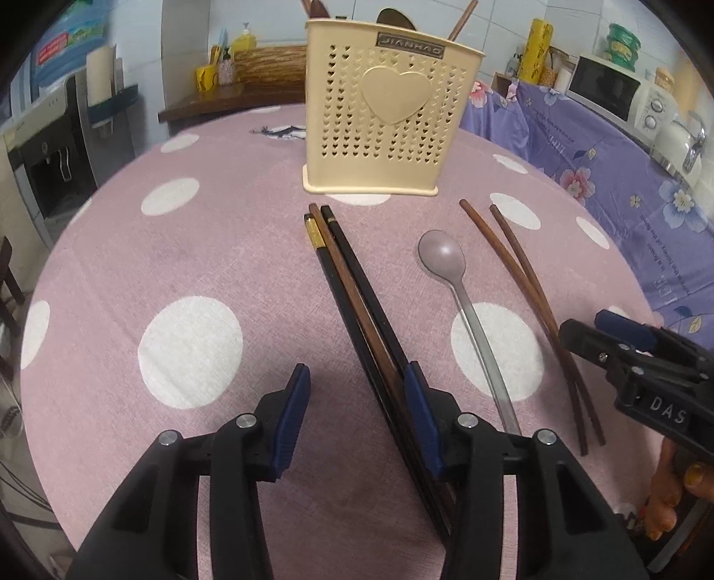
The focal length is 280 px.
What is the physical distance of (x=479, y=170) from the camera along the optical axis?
330 mm

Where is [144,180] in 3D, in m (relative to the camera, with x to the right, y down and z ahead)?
(-0.264, -0.147, 0.238)

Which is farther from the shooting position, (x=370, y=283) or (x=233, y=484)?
(x=370, y=283)

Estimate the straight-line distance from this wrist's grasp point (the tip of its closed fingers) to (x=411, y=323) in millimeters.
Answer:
46

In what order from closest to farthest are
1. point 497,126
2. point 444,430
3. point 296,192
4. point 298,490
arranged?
point 444,430 < point 298,490 < point 296,192 < point 497,126

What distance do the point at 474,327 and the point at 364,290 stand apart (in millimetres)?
72

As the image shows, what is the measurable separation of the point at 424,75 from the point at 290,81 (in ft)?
2.18

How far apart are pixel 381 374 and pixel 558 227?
1.008 feet

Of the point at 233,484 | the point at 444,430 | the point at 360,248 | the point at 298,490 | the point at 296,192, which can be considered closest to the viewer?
the point at 233,484

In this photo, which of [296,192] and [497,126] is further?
[497,126]

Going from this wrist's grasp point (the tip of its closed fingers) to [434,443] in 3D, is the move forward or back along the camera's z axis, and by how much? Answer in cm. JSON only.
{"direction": "back", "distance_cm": 6.3}

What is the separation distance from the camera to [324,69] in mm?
142

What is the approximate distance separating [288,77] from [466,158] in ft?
1.93

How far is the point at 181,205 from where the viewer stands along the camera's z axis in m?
0.21

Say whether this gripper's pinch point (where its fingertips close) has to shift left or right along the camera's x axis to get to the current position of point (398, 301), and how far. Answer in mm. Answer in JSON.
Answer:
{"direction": "right", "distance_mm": 25}

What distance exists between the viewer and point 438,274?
0.18 m

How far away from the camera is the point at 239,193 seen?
223mm

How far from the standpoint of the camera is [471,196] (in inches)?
10.64

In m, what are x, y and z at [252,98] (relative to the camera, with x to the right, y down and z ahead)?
(-0.288, -0.549, 0.557)

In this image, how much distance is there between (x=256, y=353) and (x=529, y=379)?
15.9 cm

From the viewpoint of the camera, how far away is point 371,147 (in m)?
0.21

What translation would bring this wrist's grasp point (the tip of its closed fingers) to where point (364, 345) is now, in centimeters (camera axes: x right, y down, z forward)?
(0.4, -1.1, 0.9)

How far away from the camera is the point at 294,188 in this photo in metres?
0.23

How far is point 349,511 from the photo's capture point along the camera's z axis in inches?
3.60

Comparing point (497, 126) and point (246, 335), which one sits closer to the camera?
point (246, 335)

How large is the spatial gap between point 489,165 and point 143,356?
0.47m

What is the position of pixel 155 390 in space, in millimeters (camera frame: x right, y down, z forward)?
(-107, 48, 110)
